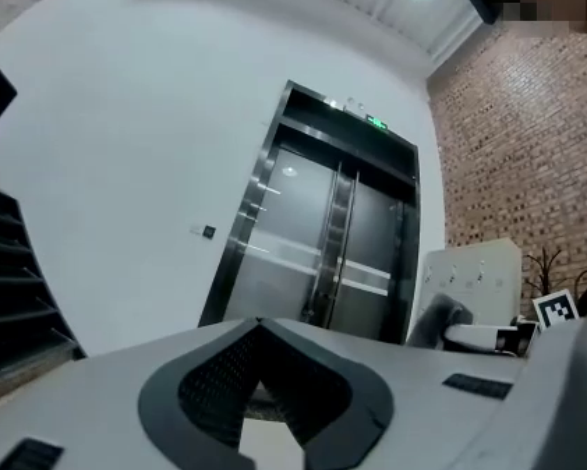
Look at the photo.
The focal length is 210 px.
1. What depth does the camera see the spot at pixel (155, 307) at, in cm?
The camera is 130.3cm from the spot at pixel (155, 307).
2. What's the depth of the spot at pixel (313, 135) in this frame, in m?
Roughly 1.950m.
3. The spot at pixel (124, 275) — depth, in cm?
About 124.9cm.
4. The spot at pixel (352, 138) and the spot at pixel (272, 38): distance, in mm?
1784mm
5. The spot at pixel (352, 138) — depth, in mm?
I'd say 2261mm.
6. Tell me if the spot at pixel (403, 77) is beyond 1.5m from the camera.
Yep.
